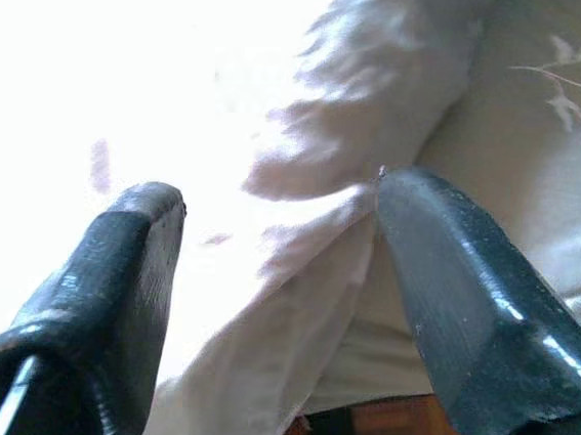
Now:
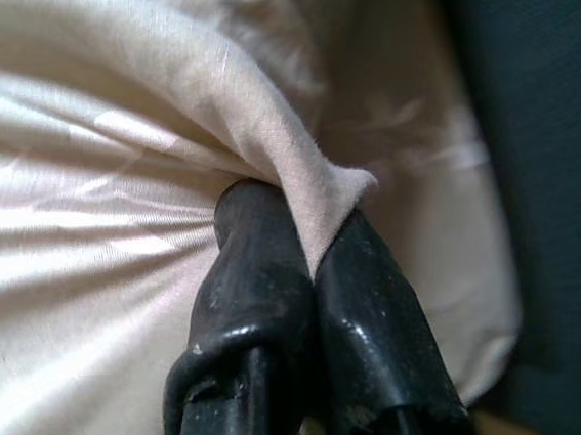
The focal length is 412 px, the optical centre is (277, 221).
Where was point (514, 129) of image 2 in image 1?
out of view
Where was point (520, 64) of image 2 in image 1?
out of view
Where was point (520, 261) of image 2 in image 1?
out of view
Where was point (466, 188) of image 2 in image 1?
out of view
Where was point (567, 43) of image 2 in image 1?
out of view
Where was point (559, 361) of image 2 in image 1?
out of view
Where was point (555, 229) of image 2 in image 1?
out of view
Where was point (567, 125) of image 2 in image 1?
out of view
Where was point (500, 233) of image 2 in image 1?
out of view
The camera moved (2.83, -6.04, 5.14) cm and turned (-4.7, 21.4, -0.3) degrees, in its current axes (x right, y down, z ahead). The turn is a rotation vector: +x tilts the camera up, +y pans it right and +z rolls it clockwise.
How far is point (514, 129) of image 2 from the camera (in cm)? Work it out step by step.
Same point in image 1: out of view, so can't triangulate
Depth ≈ 23.4 cm
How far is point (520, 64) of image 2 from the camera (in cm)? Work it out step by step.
Same point in image 1: out of view, so can't triangulate
Depth ≈ 22.1 cm
